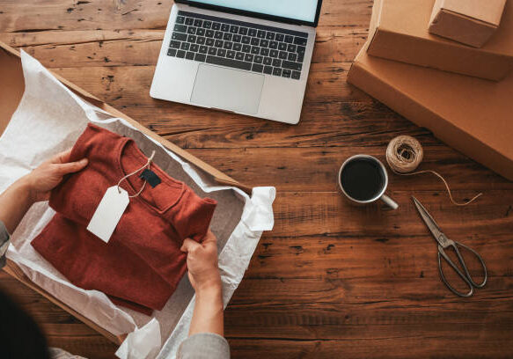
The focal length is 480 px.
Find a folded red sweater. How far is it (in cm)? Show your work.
Position in the image: (134, 237)
Edges: (76, 143), (165, 302)
Size in the image = √((165 - 76)² + (302 - 143)²) = 182 px
True size ≈ 33.1 cm
Distance from the camera = focal length · true size / size in the image = 480 · 33.1 / 182 = 87.3 cm
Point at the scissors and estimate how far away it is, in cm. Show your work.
Position in the image: (443, 254)
Edges: (413, 197), (472, 293)
Size in the image = √((472 - 413)² + (293 - 197)²) = 113 px
True size ≈ 21.9 cm
Distance from the camera = focal length · true size / size in the image = 480 · 21.9 / 113 = 93.0 cm
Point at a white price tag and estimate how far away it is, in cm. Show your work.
Position in the image: (108, 213)
Edges: (97, 236), (121, 188)
Size in the image = √((121 - 97)² + (236 - 188)²) = 54 px
True size ≈ 9.5 cm
Distance from the camera = focal length · true size / size in the image = 480 · 9.5 / 54 = 84.4 cm
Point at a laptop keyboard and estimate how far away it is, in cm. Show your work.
Position in the image: (238, 44)
Edges: (172, 33), (303, 56)
Size in the image = √((303 - 172)² + (56 - 33)²) = 133 px
True size ≈ 26.8 cm
Distance from the camera = focal length · true size / size in the image = 480 · 26.8 / 133 = 96.7 cm
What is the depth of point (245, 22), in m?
0.973
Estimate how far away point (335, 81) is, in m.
0.997
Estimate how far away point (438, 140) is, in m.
0.971
